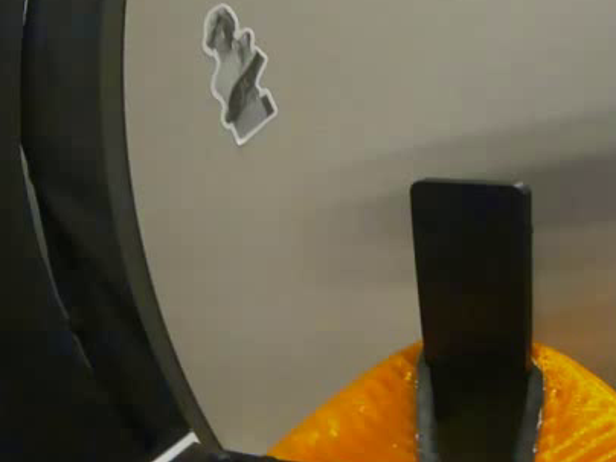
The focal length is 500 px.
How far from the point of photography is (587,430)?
8.7 cm

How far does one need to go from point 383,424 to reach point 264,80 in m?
0.171

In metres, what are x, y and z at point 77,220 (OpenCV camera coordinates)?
(-0.409, 0.002, 0.791)

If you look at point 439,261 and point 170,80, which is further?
point 170,80

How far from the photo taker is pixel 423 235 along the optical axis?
12.7 cm

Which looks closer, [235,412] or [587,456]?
[587,456]

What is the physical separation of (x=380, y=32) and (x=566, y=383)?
6.61 inches

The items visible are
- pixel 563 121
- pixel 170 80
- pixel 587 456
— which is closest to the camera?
pixel 587 456

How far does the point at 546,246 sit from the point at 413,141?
0.078m

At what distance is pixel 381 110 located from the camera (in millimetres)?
200

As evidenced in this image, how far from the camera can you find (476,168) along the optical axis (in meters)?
0.193

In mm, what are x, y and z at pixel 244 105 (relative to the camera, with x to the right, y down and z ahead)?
(-32, -64, 223)

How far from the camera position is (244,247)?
0.246 meters

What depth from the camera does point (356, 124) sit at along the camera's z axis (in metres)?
0.206

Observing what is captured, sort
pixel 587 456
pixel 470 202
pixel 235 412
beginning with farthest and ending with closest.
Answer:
pixel 235 412
pixel 470 202
pixel 587 456

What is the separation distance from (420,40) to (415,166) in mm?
62

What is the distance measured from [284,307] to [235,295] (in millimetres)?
28

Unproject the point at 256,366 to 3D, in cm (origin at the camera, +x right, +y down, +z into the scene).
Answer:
(-3.4, 8.7, 27.1)

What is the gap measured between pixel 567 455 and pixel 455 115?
15.5cm

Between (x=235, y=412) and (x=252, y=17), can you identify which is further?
(x=235, y=412)

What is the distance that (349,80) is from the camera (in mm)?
201

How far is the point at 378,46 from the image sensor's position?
192 mm

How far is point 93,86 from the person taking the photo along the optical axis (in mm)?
707
